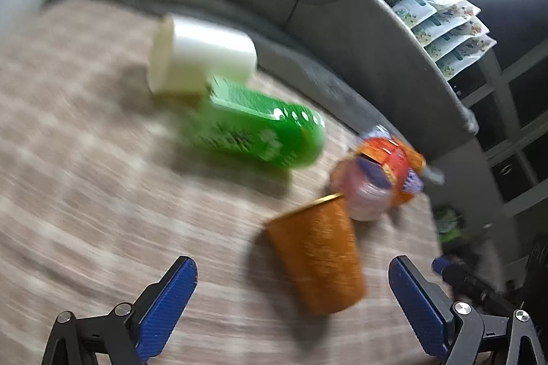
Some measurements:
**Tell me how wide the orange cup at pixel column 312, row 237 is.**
0.05 m

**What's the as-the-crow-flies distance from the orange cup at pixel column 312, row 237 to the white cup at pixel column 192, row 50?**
0.17 m

